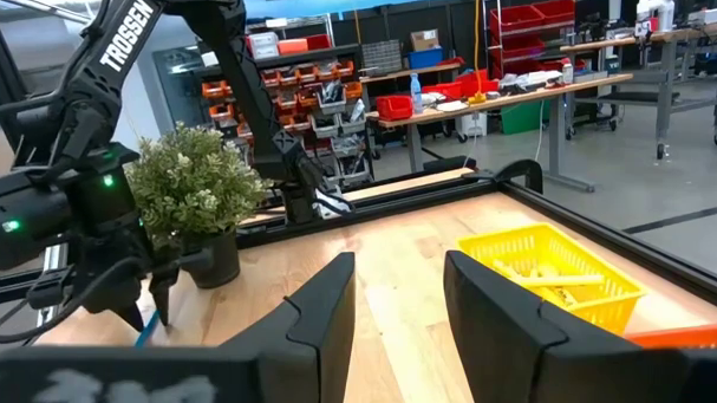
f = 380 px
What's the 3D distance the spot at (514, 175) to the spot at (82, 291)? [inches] 26.1 inches.
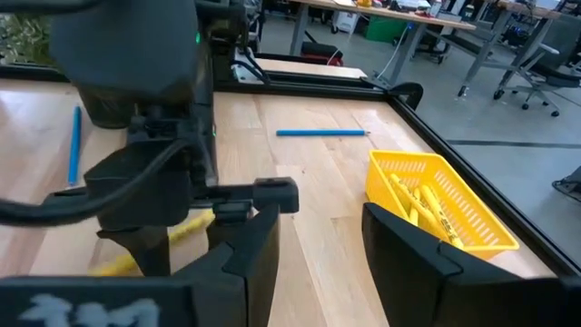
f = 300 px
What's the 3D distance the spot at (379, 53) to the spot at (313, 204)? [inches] 166.7 inches.
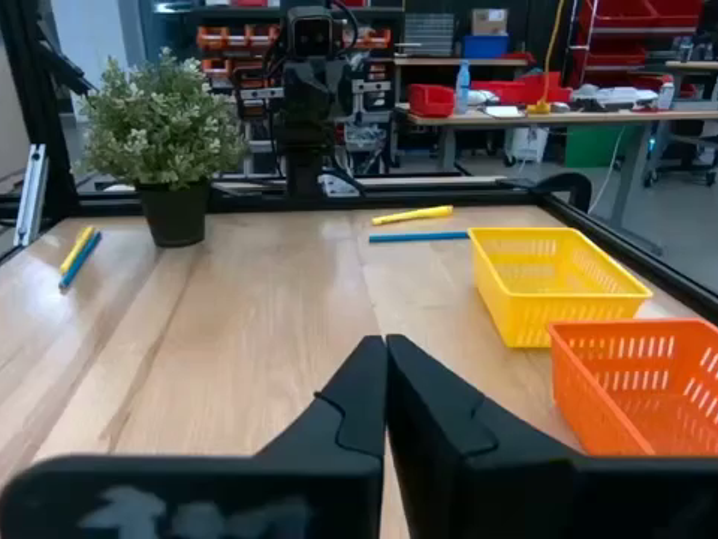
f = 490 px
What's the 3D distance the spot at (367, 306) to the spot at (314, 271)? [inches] 3.8 inches.
